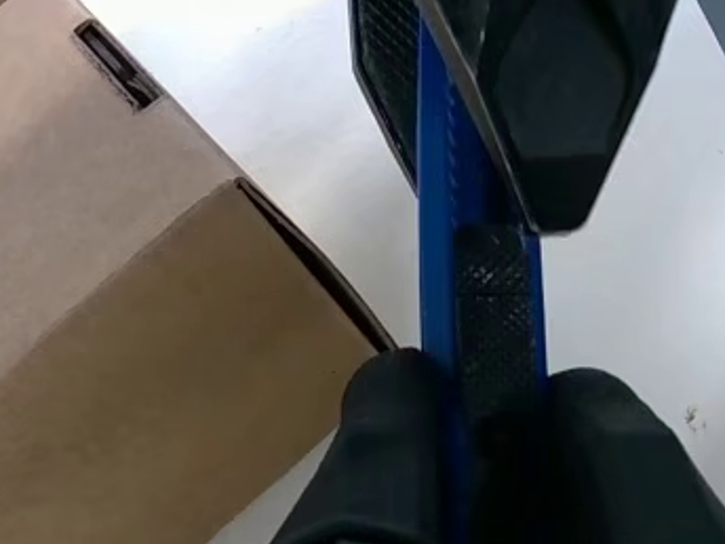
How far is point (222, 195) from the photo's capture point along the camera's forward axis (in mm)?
117

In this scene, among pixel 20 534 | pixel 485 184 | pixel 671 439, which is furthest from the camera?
pixel 20 534

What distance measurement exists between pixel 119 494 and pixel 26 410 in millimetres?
24

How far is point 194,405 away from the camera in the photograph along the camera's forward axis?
13.2 centimetres

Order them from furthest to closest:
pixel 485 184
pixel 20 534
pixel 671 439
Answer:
pixel 20 534 → pixel 485 184 → pixel 671 439

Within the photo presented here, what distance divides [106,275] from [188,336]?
0.58 inches

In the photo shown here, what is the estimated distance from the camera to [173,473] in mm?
139

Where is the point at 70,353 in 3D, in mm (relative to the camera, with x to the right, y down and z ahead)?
(-41, 12, 119)

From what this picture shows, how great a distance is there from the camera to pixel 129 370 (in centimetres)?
12.4

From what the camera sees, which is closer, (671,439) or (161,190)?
(671,439)

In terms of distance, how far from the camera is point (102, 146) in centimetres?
13.9

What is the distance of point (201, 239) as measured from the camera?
118 mm

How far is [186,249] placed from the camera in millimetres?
119

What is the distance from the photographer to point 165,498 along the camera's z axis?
14.3 centimetres

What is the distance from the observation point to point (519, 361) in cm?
9.0

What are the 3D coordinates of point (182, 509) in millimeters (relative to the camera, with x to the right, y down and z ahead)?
(-32, 42, 147)

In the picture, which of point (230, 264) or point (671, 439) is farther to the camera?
point (230, 264)

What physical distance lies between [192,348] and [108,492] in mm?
30

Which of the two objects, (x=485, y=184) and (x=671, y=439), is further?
(x=485, y=184)

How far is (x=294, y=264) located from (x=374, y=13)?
3.9 cm

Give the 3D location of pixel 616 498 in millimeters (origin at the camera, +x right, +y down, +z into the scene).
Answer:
(21, 19, 65)
